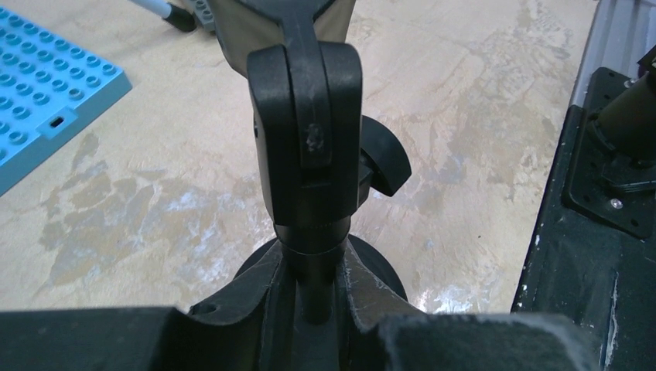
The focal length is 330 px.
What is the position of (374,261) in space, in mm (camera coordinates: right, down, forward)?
(28, 49, 221)

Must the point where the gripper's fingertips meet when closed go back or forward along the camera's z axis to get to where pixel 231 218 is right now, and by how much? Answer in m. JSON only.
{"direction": "forward", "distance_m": 0.091}

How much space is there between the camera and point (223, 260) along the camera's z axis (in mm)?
225

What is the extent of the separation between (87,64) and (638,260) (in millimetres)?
461

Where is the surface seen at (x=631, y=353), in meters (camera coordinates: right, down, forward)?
(0.201, 0.112, 0.223)

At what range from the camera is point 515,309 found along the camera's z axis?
0.233 meters

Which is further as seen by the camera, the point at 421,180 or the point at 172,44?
the point at 172,44

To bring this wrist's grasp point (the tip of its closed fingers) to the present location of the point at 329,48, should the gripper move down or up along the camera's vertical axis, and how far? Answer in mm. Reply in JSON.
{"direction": "up", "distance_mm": 53}

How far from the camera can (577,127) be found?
0.327 meters

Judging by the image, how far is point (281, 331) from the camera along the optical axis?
0.278 feet

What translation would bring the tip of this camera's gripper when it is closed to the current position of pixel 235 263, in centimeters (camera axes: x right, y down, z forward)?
(-5.8, 2.7, 7.6)

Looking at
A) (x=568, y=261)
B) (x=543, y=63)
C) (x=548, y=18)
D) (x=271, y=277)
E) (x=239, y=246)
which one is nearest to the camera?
(x=271, y=277)

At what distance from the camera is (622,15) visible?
43.5cm

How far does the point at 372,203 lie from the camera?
0.261 m

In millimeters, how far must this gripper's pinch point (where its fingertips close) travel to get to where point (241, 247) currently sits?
100

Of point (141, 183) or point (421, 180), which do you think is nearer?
point (141, 183)

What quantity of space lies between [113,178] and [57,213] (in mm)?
40

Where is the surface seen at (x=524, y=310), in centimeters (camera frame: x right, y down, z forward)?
(13.5, 8.6, 23.2)

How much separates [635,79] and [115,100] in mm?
513

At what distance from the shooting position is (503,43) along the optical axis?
381mm

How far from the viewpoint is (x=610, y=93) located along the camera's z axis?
0.342 meters

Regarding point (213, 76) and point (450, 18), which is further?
point (450, 18)

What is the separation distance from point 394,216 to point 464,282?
6.9cm

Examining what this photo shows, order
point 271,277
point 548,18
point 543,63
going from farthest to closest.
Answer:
point 548,18 > point 543,63 > point 271,277

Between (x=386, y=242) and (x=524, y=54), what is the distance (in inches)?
11.58

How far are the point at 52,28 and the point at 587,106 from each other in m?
0.520

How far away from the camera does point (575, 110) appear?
1.106ft
